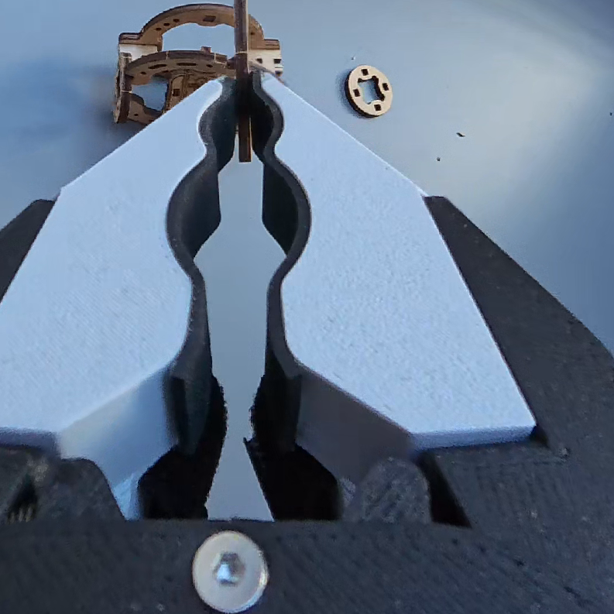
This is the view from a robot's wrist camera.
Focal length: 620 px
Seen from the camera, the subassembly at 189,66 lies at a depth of six inches.
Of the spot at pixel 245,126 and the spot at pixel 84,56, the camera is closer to the spot at pixel 245,126.
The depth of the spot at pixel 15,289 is three inches.
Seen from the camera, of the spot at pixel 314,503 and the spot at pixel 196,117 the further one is the spot at pixel 314,503.
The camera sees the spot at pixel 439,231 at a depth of four inches.
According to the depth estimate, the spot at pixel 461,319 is three inches from the camera.
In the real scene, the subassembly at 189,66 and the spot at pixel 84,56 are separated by two inches, point to point.
